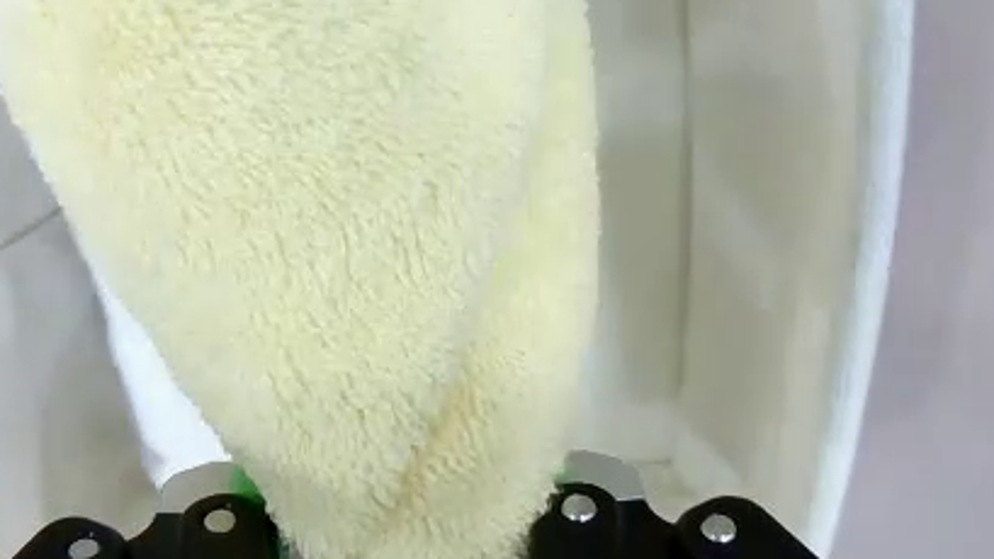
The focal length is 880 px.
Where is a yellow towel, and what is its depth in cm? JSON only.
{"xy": [292, 132], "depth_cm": 9.3}
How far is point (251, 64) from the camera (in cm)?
9.1
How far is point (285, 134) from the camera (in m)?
0.093
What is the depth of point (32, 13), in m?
0.092
